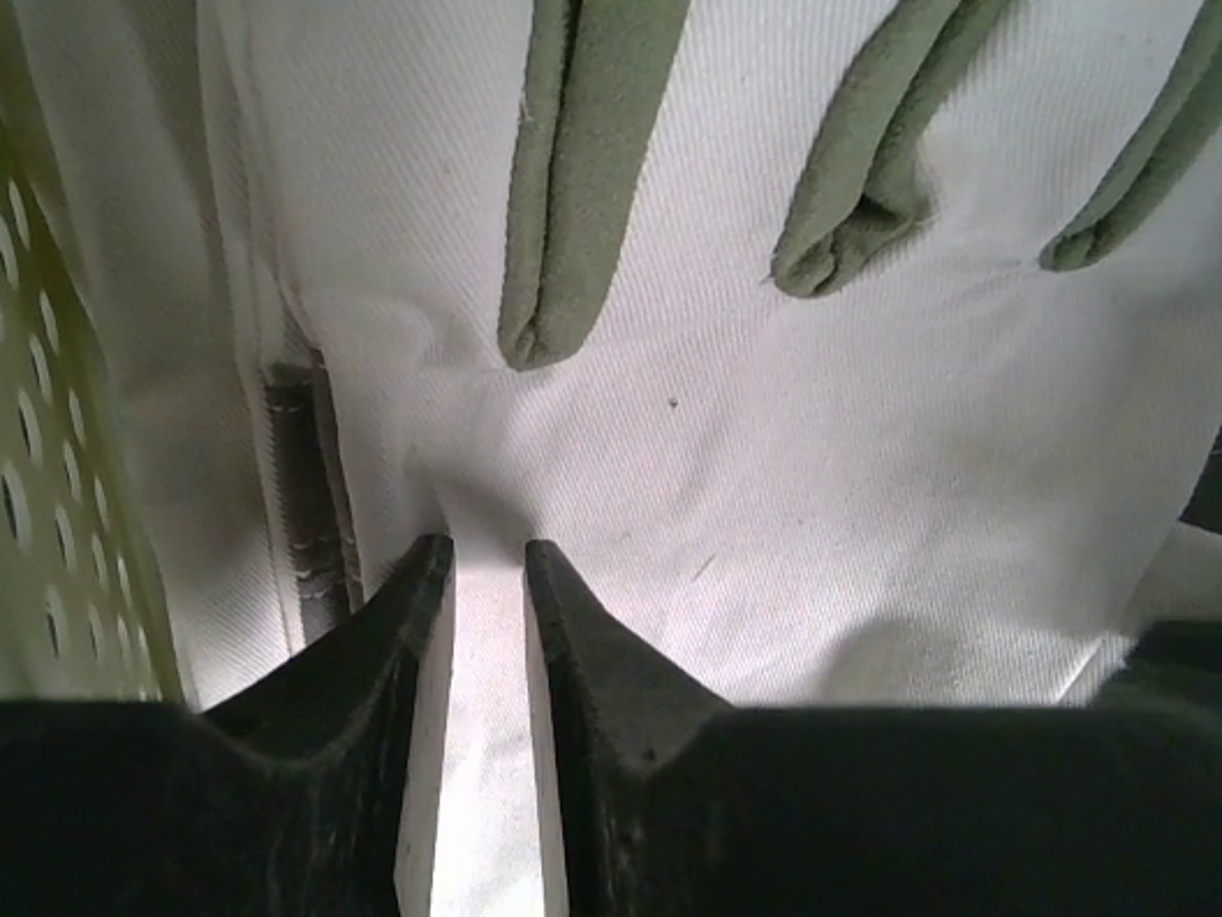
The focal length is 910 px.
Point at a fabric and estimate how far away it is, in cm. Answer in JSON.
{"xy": [903, 487], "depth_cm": 14.7}
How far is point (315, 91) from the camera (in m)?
0.089
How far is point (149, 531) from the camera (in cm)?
12.6
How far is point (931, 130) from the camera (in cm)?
10.2
